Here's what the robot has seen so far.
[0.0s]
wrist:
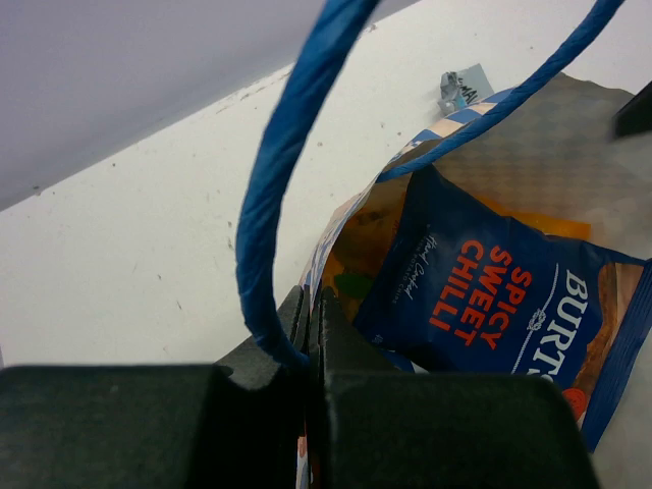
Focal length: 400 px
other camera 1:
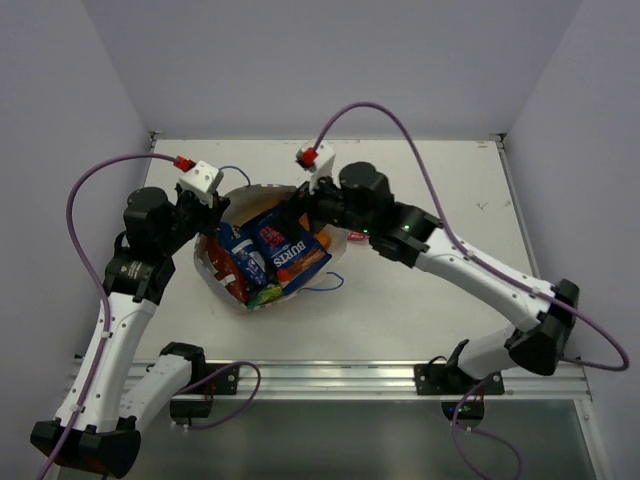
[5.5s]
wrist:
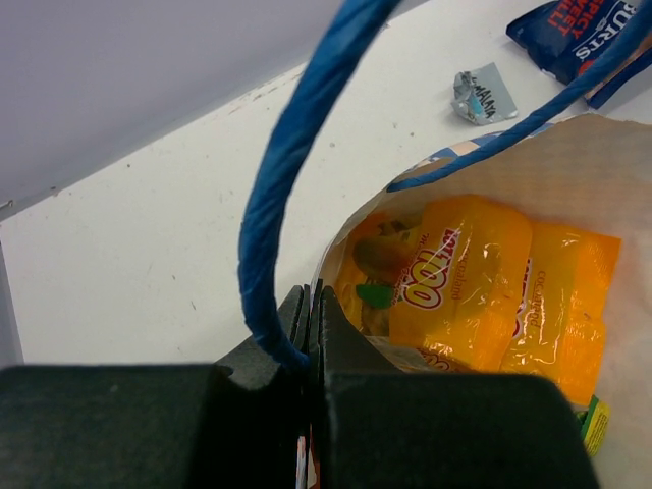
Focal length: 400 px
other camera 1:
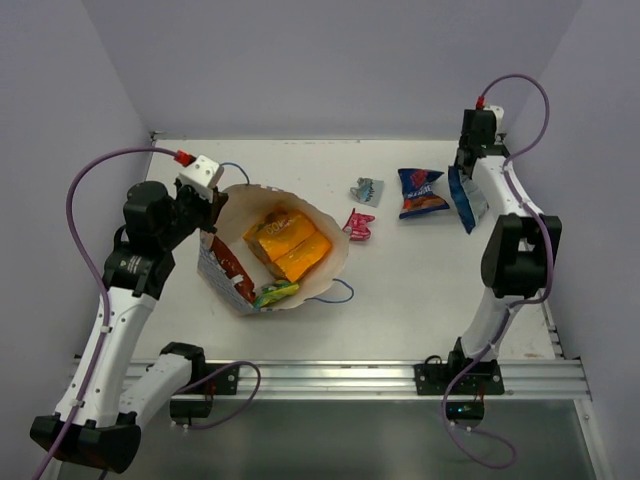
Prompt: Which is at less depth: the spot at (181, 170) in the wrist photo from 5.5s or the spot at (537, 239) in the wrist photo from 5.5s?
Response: spot at (537, 239) in the wrist photo from 5.5s

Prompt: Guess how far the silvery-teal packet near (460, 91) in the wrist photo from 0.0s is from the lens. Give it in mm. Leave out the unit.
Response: 550

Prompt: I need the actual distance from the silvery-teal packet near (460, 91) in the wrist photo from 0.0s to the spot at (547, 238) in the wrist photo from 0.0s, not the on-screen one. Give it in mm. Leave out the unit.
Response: 368

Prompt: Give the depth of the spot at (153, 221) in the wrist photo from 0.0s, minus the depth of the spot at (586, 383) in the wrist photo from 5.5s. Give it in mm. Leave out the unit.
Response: 249

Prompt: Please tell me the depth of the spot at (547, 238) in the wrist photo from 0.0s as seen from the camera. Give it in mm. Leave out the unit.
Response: 252

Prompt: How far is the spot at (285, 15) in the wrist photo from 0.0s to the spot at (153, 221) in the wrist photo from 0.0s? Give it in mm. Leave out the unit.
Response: 365

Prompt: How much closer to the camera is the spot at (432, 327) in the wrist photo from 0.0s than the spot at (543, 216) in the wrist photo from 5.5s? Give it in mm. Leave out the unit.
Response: 83

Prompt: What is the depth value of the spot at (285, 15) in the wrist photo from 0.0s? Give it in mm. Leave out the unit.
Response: 596

